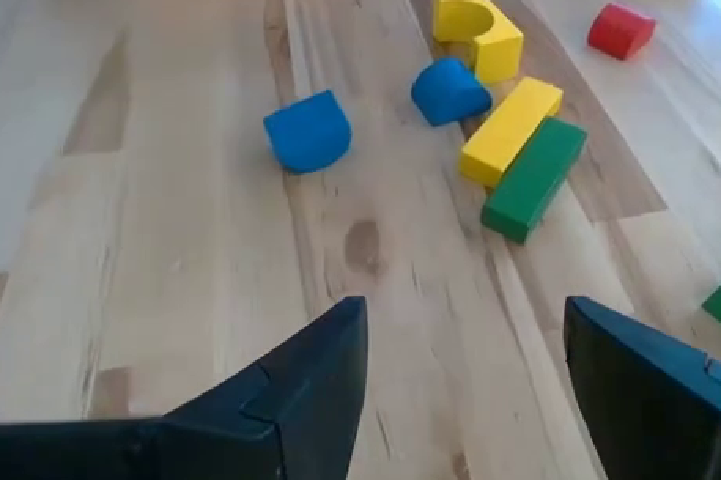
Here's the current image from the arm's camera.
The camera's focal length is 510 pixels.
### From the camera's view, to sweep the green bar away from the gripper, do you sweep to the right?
yes

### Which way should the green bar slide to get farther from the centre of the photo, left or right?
right

